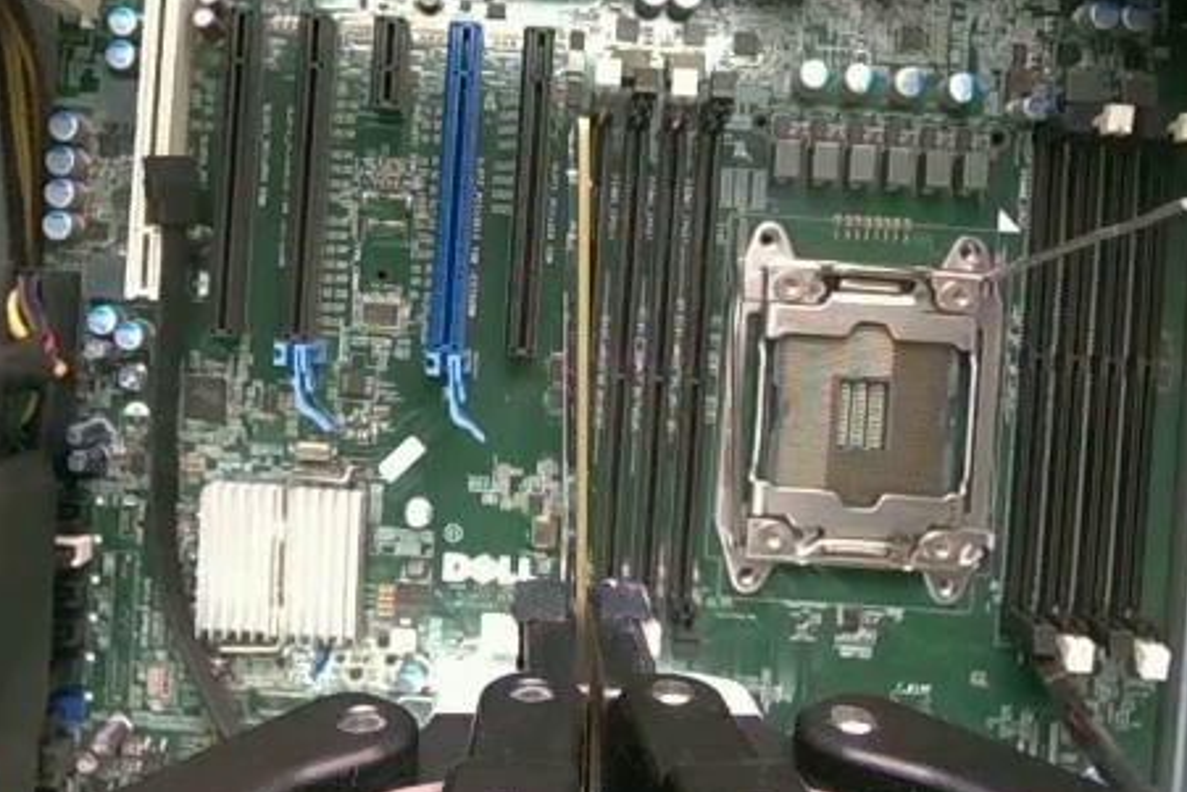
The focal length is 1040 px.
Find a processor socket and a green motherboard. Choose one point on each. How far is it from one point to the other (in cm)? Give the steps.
Processor socket: at (861, 367), depth ≈ 28.6 cm
Green motherboard: at (856, 72), depth ≈ 28.1 cm
Difference in the image plane ≈ 8.1 cm
Depth difference = 28.6 - 28.1 = 0.5 cm
Distance = √(difference in the image plane² + depth difference²) = √(8.1² + 0.5²) = 8.1 cm
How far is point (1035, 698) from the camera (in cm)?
28.9
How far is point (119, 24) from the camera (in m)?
0.280
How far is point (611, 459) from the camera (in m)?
0.286
